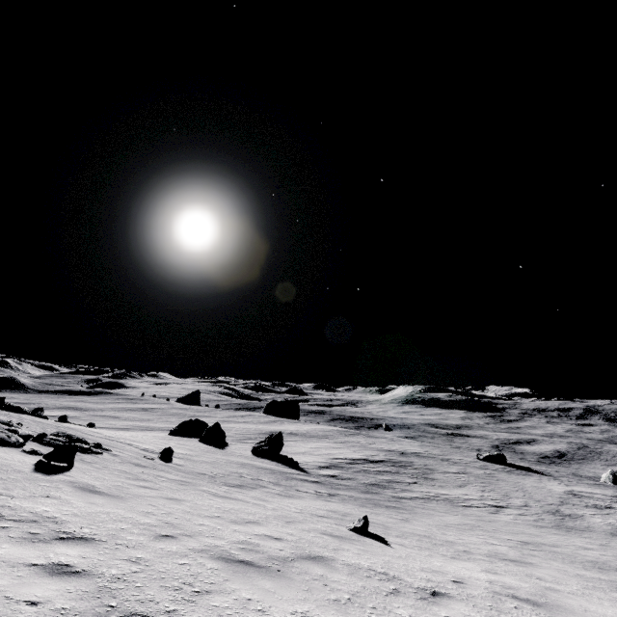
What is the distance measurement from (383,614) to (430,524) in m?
10.6

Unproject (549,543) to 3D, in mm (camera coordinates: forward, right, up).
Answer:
(12406, 9712, -9440)

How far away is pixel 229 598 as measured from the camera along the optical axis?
364 cm

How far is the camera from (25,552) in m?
3.51

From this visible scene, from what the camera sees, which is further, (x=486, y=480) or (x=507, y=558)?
(x=486, y=480)

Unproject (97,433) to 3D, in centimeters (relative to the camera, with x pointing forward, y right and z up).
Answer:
(1856, -1267, -751)

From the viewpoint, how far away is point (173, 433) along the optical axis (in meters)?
40.6

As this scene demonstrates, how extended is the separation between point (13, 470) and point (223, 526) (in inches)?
180

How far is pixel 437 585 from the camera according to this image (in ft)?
19.6

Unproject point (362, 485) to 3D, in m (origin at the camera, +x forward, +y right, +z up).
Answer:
(20.02, 3.47, -11.48)

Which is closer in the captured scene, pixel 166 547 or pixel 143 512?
pixel 166 547

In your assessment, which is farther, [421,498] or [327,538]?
[421,498]

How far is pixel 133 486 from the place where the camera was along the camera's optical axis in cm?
823

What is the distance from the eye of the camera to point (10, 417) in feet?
47.6

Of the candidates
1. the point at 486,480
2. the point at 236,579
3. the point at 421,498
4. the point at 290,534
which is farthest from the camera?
the point at 486,480

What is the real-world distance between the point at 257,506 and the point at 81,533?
20.5 ft

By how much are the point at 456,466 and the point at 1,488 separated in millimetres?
35761

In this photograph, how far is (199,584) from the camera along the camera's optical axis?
378 cm

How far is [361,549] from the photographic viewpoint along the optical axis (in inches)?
292

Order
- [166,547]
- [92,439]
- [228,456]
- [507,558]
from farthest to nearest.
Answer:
[228,456] → [92,439] → [507,558] → [166,547]

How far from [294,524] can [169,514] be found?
340 centimetres

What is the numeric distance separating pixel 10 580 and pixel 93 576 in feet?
2.40

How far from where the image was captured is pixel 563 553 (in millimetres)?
11234
